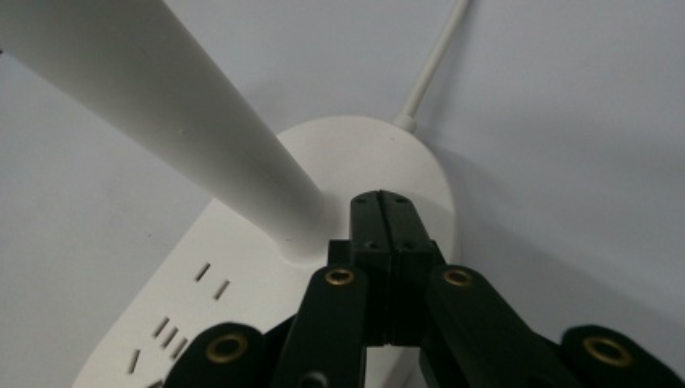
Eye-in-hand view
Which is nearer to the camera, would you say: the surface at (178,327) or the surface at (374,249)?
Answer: The surface at (374,249) is the nearer one.
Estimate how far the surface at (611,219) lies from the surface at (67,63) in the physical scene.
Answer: The distance is about 15.5 cm.
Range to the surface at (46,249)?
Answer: Roughly 22.2 cm.
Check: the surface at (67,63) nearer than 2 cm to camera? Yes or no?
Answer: no
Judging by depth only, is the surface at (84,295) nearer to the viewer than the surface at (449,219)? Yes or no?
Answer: no
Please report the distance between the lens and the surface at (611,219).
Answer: 12.3 cm or so.
